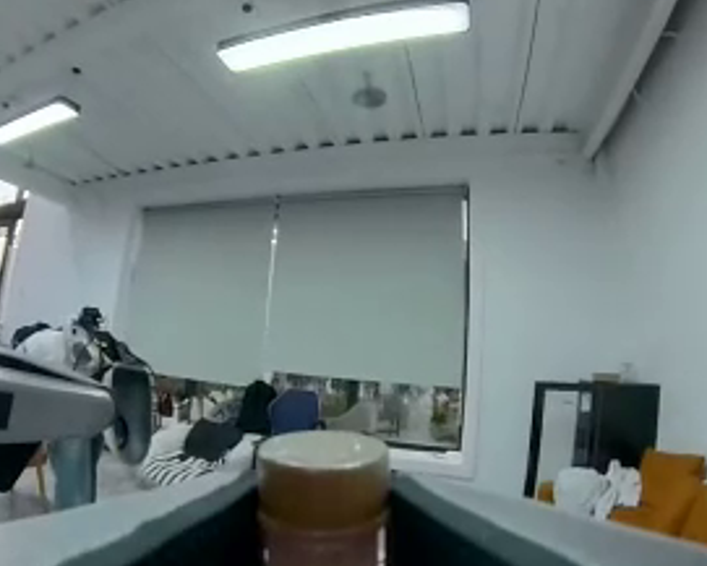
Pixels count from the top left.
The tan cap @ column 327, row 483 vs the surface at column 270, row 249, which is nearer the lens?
The tan cap @ column 327, row 483, by the look of it.
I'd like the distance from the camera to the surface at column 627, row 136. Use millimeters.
Roughly 2398mm from the viewpoint.
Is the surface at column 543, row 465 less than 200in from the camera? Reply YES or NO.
YES
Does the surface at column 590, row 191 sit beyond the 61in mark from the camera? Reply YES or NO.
YES
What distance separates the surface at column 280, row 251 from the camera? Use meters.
The camera is 3.739m from the surface at column 280, row 251.
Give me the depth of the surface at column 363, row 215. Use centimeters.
It's 359.3cm away.
